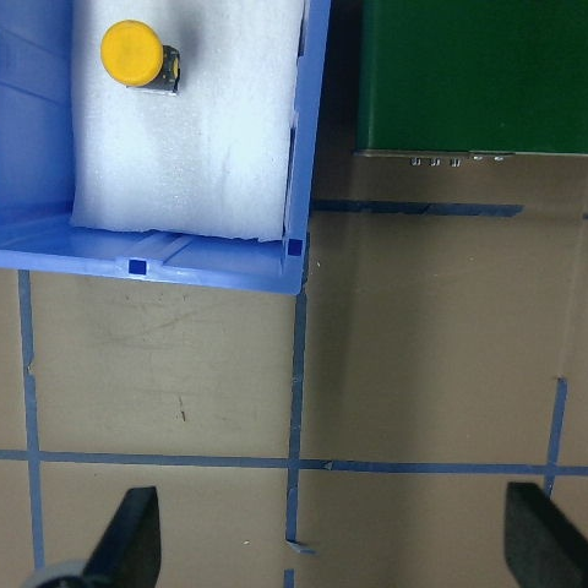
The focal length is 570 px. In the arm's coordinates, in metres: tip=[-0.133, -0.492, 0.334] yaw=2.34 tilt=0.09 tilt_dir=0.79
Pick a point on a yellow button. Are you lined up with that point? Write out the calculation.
Yellow button: at (134, 54)
Spot straight below the gripper: (297, 286)
Error right in the picture ≈ -0.104 m
Error up in the picture ≈ 0.167 m
Picture right, in the arm's axes = (cos(yaw), sin(yaw)) = (cos(2.34), sin(2.34)) = (-0.696, 0.718)
Picture up, in the arm's axes = (-sin(yaw), cos(yaw)) = (-0.718, -0.696)
Move = error right × picture right + error up × picture up = -0.104 × (-0.696, 0.718) + 0.167 × (-0.718, -0.696) = (-0.048, -0.191) m
Goal = tip + move = (-0.133, -0.492) + (-0.048, -0.191) = (-0.181, -0.683) m
Length of the move = √((-0.048)² + (-0.191)²) = 0.197 m
Lined up (within 0.02 m)? 0.197 ≥ 0.02, so no
